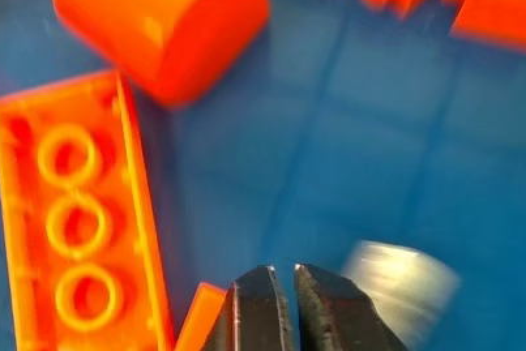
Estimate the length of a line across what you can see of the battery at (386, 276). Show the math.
Actual size ≈ 2.3 cm
Edge pixels: (354, 252), (439, 315)
Apparent size = sqrt((439 - 354)^2 + (315 - 252)^2) = 106 px
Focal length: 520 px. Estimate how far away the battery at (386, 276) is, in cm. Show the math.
Distance = focal length * actual size / apparent size = 520 * 2.3 / 106 = 11.3 cm
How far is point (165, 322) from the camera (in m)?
0.114
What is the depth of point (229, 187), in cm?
12.3
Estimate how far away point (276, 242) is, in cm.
12.0
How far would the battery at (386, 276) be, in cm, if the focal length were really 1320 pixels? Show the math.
Distance = focal length * actual size / apparent size = 1320 * 2.3 / 106 = 28.6 cm
